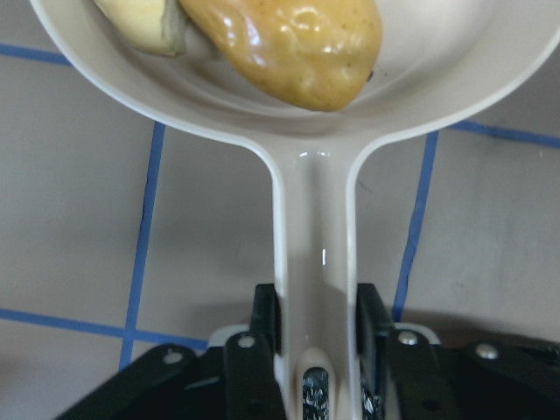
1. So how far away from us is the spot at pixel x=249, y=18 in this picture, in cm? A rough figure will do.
From the viewpoint of this photo, the spot at pixel x=249, y=18 is 18 centimetres away.
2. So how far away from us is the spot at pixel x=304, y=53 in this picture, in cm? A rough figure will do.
From the viewpoint of this photo, the spot at pixel x=304, y=53 is 19 centimetres away.
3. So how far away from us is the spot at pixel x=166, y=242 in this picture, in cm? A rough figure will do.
From the viewpoint of this photo, the spot at pixel x=166, y=242 is 36 centimetres away.
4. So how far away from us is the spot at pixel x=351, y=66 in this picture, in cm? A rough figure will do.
From the viewpoint of this photo, the spot at pixel x=351, y=66 is 19 centimetres away.
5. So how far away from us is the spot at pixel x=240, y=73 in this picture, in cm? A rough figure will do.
From the viewpoint of this photo, the spot at pixel x=240, y=73 is 20 centimetres away.
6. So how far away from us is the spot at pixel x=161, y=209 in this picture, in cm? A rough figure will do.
From the viewpoint of this photo, the spot at pixel x=161, y=209 is 36 centimetres away.
